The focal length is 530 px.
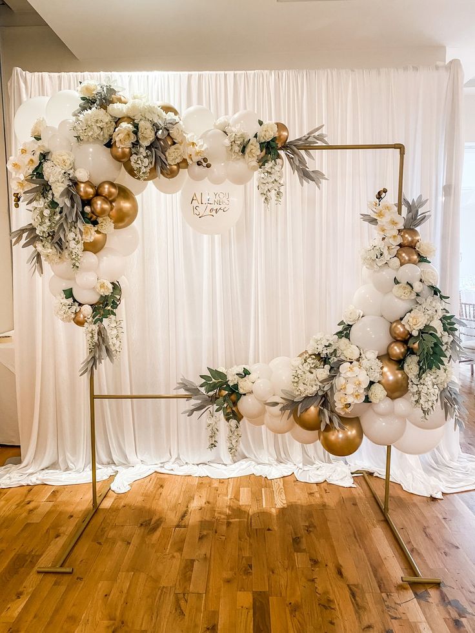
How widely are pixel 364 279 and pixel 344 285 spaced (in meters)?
0.81

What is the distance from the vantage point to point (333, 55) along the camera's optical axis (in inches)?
141

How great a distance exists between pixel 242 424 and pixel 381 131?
2.11 meters

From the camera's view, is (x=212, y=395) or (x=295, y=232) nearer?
(x=212, y=395)

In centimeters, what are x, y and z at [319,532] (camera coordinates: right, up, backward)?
(42, -110, -272)

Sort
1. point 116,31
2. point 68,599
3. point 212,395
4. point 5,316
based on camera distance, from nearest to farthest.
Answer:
point 68,599 < point 212,395 < point 116,31 < point 5,316

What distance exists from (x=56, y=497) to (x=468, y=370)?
16.1 ft

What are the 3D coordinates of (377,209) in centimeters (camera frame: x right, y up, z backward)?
(64, 49, -246)

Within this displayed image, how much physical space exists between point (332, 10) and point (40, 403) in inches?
120

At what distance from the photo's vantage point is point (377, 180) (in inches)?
135

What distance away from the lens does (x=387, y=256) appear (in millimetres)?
2418

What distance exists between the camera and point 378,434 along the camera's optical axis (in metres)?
2.40

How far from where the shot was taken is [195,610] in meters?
2.13

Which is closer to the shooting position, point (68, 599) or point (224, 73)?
point (68, 599)

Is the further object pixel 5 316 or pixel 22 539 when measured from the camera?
pixel 5 316

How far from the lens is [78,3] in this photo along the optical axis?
116 inches

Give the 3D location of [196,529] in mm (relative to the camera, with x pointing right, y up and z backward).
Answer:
(-213, -1105, -2764)

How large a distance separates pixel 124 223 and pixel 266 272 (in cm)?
116

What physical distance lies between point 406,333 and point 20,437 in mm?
2599

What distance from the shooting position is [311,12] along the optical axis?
122 inches

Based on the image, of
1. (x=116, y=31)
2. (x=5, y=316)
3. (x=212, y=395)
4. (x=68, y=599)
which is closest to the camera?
(x=68, y=599)

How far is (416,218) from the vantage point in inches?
98.6

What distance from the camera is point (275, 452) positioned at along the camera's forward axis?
3.60 m
